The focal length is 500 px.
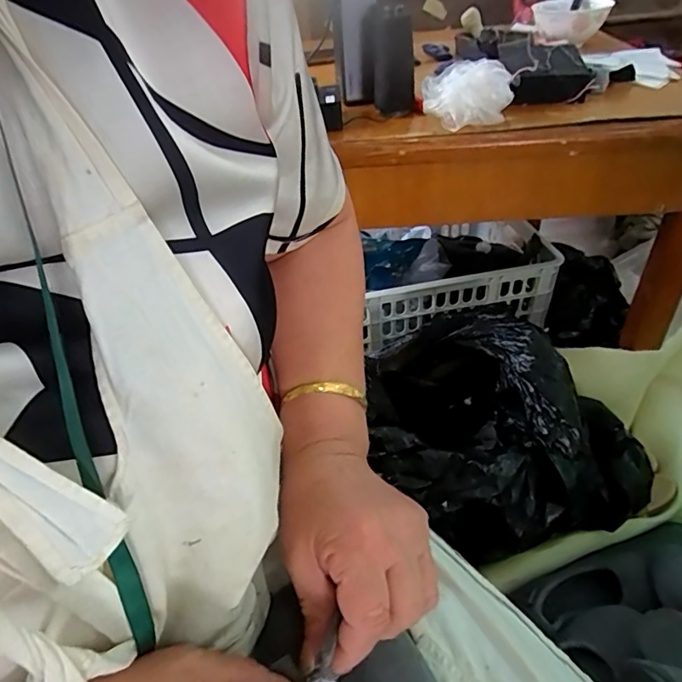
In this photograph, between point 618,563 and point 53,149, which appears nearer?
point 53,149

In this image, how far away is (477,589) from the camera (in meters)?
0.343

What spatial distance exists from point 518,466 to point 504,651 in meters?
0.298

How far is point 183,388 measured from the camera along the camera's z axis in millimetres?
193

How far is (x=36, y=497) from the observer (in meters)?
0.162

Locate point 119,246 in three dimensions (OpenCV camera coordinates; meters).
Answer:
(-0.074, -0.031, 0.166)

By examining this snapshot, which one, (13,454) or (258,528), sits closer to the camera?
(13,454)

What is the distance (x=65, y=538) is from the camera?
172mm

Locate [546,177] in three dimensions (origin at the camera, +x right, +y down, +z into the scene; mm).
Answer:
(246, -196, 598)

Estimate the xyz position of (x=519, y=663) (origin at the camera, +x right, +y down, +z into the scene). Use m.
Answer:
(0.109, 0.198, 0.306)

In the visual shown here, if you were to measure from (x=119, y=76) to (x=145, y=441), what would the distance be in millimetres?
129

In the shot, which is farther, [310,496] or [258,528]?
[310,496]

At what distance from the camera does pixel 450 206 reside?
0.624m

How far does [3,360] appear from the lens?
158 mm

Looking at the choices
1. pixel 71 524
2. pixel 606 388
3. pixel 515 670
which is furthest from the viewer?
pixel 606 388

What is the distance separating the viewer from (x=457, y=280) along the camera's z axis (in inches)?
34.81

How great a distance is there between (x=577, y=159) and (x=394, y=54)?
0.249 m

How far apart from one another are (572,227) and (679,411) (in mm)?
766

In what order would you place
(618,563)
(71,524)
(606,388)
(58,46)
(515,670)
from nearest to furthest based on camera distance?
1. (58,46)
2. (71,524)
3. (515,670)
4. (618,563)
5. (606,388)

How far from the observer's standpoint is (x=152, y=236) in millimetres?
174

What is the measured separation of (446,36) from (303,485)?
1113 mm

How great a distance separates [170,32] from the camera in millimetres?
176

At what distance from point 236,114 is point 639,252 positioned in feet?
3.844
